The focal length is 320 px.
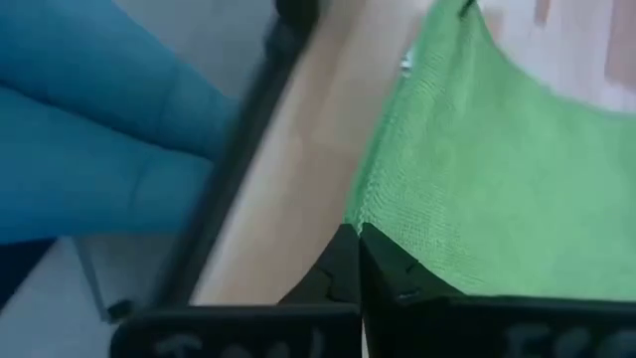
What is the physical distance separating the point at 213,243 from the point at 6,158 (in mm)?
379

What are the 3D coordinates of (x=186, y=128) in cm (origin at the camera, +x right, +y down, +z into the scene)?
(-19.9, -7.8, 47.7)

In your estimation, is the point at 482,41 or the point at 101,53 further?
the point at 101,53

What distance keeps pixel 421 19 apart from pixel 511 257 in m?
0.156

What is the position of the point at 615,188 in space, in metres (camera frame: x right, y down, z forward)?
(0.172, 0.004, 0.185)

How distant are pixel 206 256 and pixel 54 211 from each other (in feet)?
1.251

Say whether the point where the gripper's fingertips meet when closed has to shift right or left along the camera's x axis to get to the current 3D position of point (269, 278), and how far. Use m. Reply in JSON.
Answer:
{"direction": "left", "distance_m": 0.035}

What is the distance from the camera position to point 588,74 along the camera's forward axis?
0.686 ft

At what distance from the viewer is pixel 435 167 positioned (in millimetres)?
173

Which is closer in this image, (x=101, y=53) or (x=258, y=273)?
(x=258, y=273)

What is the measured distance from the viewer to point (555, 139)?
0.190 metres

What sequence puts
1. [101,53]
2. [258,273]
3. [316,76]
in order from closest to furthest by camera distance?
[258,273] → [316,76] → [101,53]

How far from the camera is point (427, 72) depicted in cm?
18.0

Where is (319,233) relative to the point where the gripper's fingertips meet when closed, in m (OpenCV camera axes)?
(-0.011, 0.008, 0.056)

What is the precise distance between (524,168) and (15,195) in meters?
0.521

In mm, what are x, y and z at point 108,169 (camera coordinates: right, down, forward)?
(-284, -16, 429)

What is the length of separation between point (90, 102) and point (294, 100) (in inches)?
14.72

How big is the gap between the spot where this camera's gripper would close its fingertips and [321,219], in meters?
0.059

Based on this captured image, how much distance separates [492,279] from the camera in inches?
6.51

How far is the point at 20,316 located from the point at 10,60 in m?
0.633

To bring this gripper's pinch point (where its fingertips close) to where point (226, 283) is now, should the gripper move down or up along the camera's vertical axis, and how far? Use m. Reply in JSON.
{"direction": "down", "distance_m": 0.031}

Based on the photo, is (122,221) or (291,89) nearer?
(291,89)

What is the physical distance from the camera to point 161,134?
1.540 feet

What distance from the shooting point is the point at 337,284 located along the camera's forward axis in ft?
0.211

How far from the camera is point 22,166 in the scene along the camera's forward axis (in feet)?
1.246

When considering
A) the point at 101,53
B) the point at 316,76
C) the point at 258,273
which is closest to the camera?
the point at 258,273

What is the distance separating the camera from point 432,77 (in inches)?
7.10
